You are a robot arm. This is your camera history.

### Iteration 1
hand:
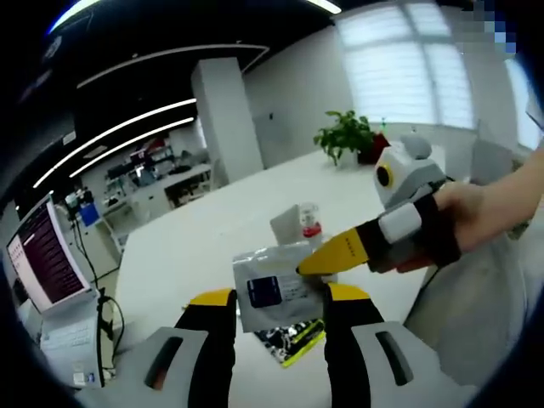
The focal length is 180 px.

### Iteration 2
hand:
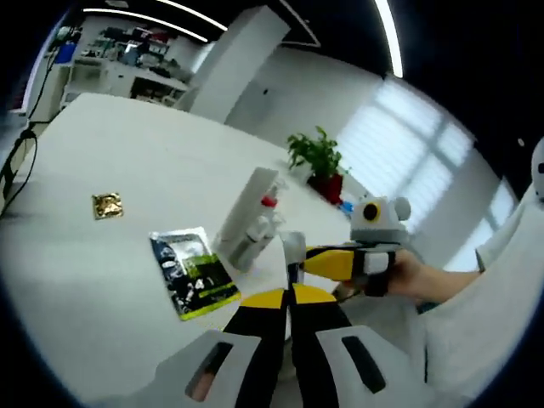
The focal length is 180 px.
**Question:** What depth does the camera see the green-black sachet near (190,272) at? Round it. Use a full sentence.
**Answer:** The distance between the lens and the green-black sachet near (190,272) is 0.26 m.

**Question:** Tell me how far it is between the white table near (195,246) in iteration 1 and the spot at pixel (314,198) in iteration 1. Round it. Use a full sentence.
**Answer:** The real-world distance between the white table near (195,246) in iteration 1 and the spot at pixel (314,198) in iteration 1 is approximately 0.51 m.

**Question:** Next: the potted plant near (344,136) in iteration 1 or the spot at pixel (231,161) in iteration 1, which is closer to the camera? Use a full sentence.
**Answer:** Between the spot at pixel (231,161) in iteration 1 and the potted plant near (344,136) in iteration 1, the nearer to the camera turns out to be the potted plant near (344,136) in iteration 1.

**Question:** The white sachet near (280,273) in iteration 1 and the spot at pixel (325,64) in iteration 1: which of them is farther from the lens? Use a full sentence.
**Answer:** Ranking the white sachet near (280,273) in iteration 1 and the spot at pixel (325,64) in iteration 1 by depth, the farther comes out as the spot at pixel (325,64) in iteration 1.

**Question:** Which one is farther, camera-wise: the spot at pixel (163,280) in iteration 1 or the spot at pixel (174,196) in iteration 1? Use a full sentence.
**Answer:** When the spot at pixel (163,280) in iteration 1 and the spot at pixel (174,196) in iteration 1 are compared by camera distance, the farther is the spot at pixel (174,196) in iteration 1.

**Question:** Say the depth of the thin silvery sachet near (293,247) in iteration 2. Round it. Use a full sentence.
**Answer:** The camera's distance to the thin silvery sachet near (293,247) in iteration 2 comes out to 0.14 m.

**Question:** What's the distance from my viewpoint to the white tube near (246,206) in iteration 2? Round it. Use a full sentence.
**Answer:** The camera's distance to the white tube near (246,206) in iteration 2 comes out to 0.29 m.

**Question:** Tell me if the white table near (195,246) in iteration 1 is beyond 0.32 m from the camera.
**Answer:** Yes.

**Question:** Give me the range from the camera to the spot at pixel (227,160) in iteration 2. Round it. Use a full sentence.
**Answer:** The depth of the spot at pixel (227,160) in iteration 2 is 0.72 m.

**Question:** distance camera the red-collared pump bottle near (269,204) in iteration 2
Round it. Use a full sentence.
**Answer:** The estimated depth of the red-collared pump bottle near (269,204) in iteration 2 from the camera is 0.33 m.

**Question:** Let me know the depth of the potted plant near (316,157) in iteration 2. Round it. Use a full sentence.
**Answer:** Along the camera's viewing axis, the potted plant near (316,157) in iteration 2 is 1.03 m out.

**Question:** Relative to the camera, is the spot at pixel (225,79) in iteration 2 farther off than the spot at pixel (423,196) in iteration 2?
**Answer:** Yes.

